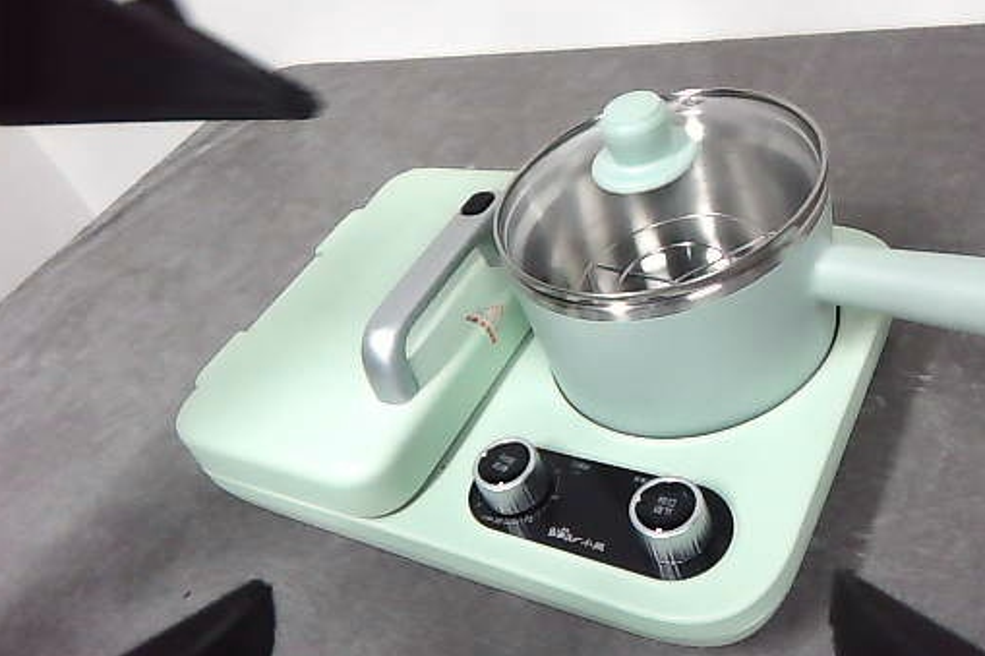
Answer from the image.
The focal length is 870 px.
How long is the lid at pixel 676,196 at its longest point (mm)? 157 millimetres
